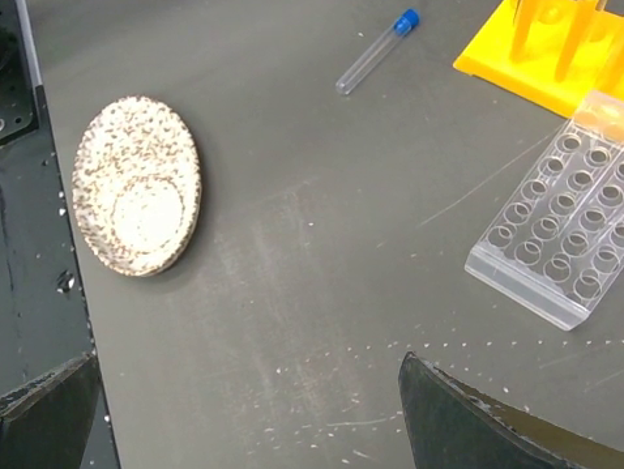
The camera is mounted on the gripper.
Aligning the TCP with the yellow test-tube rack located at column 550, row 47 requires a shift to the right.
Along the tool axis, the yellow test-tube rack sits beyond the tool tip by 28.6 centimetres.
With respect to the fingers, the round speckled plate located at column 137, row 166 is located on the left.
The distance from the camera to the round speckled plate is 43.2 centimetres.
